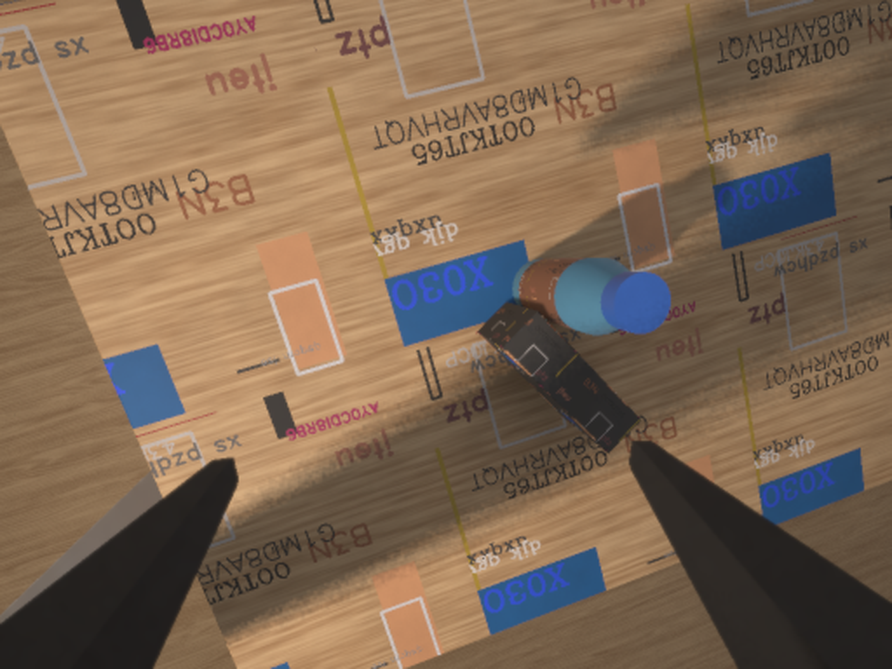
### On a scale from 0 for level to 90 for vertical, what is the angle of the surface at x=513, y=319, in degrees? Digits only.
90

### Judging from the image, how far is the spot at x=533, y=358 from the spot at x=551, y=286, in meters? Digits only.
0.046

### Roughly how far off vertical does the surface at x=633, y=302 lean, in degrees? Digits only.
90

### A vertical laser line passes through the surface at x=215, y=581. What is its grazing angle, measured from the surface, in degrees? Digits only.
90

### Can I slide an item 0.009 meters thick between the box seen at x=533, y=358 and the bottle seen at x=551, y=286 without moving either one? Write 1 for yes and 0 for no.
0

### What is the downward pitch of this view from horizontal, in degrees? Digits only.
77

